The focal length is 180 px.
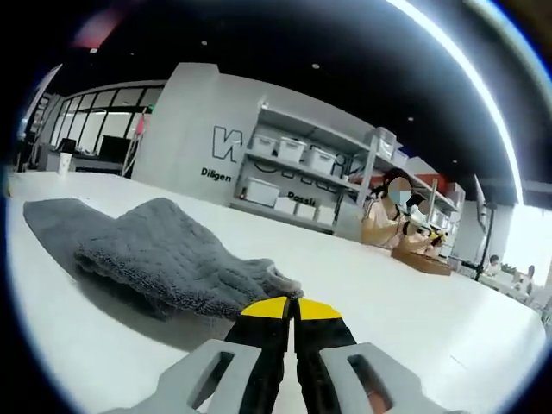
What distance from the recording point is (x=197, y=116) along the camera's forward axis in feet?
7.178

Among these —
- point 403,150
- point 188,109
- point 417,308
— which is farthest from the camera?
point 403,150

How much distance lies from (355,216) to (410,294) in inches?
43.84

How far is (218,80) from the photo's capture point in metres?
2.139

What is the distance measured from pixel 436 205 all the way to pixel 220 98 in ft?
15.734

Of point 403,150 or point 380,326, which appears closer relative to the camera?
point 380,326

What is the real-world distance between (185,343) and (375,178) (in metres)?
3.190

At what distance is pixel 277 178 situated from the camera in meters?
2.590

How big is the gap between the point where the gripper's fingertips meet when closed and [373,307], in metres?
0.200

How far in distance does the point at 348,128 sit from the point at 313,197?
1330 mm

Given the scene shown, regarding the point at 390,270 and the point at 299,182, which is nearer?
the point at 390,270

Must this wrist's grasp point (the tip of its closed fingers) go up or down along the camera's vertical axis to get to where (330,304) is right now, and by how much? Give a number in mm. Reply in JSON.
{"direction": "down", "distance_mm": 73}

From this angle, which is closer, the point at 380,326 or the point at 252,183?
the point at 380,326

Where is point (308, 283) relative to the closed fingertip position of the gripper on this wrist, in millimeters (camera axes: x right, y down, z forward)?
(25, 60, 164)

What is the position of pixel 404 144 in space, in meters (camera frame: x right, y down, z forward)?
(2.435, -1.459, 3.015)

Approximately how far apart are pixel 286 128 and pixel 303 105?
579 millimetres

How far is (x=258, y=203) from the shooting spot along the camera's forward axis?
7.183 ft

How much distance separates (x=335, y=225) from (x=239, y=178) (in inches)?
57.40

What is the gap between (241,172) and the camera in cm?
245.4

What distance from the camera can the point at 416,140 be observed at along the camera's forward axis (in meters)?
2.669

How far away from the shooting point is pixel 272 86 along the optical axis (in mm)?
2362

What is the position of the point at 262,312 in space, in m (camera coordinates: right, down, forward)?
(-0.013, 0.052, 0.086)

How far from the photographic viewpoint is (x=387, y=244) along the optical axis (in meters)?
1.043

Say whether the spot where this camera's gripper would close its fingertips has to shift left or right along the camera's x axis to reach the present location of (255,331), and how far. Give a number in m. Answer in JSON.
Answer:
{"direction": "left", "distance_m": 0.025}

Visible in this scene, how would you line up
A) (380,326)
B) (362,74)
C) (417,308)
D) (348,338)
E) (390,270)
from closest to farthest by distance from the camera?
(348,338)
(380,326)
(417,308)
(390,270)
(362,74)

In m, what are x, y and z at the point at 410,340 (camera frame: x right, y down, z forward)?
(0.163, 0.165, 0.155)

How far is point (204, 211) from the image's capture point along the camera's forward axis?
608 millimetres
